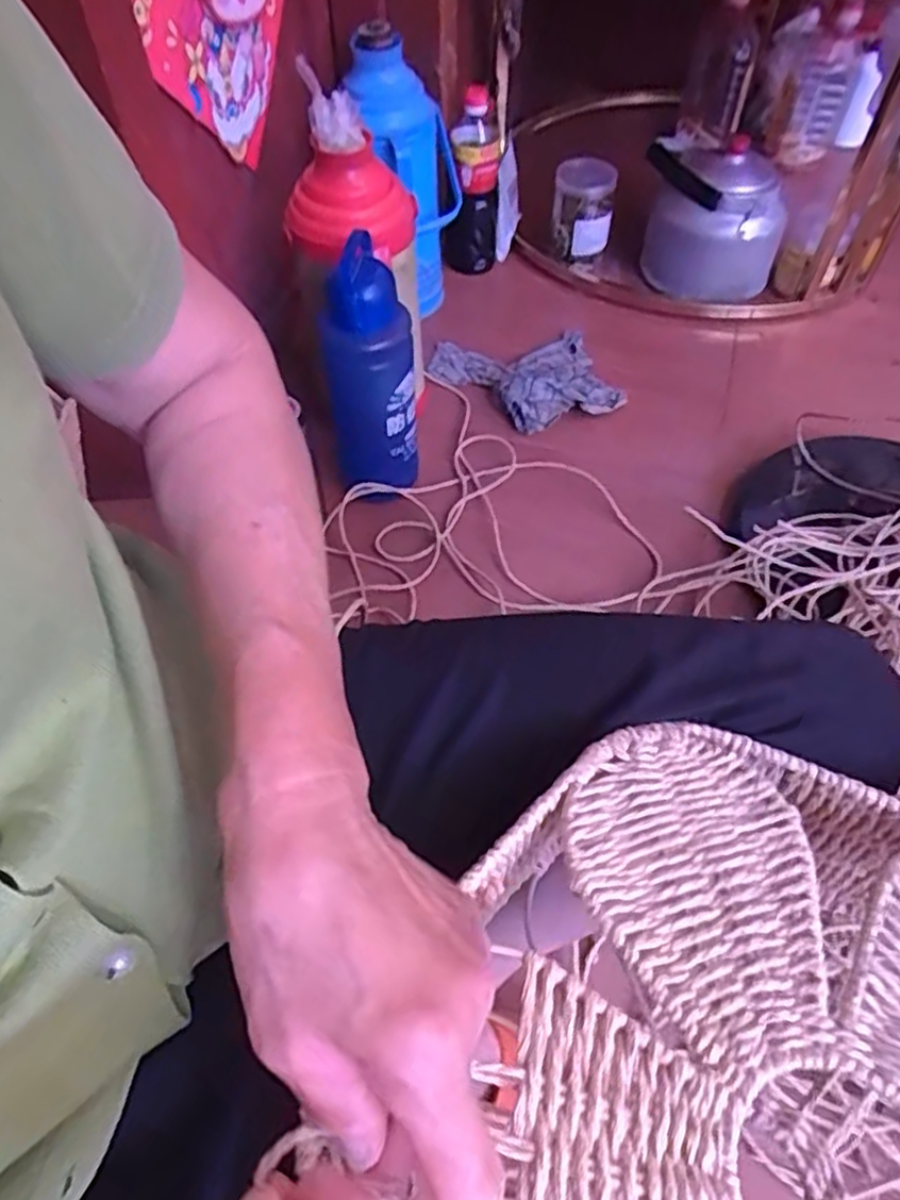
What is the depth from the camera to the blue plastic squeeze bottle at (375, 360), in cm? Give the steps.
Edges: (359, 231), (378, 485)
True size parallel to the image plane ≈ 30.3 cm
Size in pixels = √((378 - 359)² + (485 - 231)²) = 255 px
Focal length ≈ 760 px
Distance = focal length · true size / size in pixels = 760 · 30.3 / 255 = 90.3 cm
